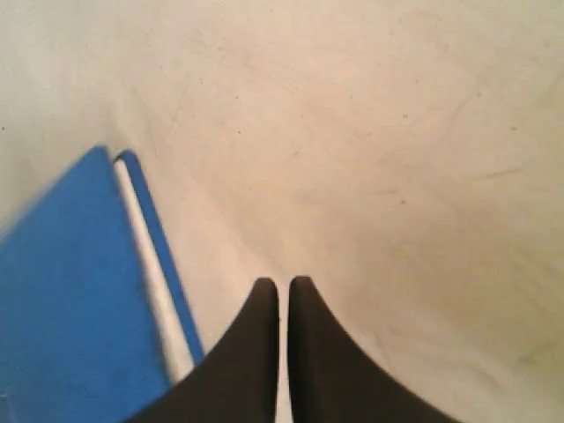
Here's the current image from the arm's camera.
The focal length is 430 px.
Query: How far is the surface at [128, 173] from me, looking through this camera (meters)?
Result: Close to 0.222 m.
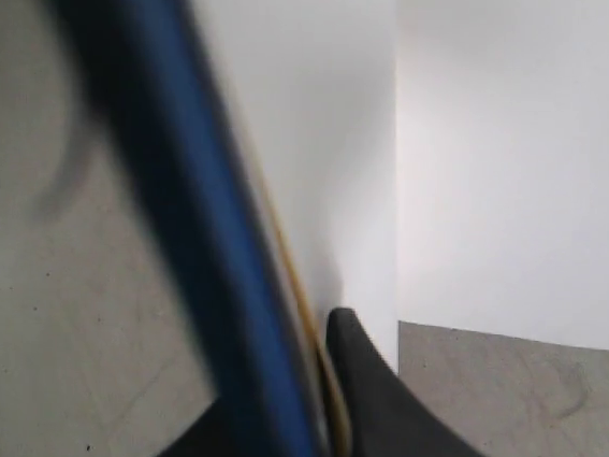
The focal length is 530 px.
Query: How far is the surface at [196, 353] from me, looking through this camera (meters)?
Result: Close to 0.323 m.
